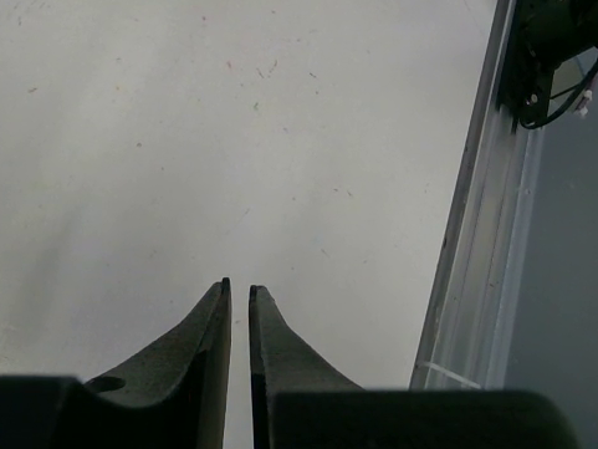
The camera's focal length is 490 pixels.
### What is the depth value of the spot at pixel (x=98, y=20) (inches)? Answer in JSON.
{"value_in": 13.3}

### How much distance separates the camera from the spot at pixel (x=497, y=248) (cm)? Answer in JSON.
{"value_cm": 50.0}

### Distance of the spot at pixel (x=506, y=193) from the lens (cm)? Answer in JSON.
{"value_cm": 52.6}

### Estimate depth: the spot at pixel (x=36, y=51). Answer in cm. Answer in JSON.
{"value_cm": 31.0}

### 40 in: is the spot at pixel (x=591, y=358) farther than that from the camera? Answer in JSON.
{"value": false}

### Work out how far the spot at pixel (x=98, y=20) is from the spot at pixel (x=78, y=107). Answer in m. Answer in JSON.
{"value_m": 0.070}

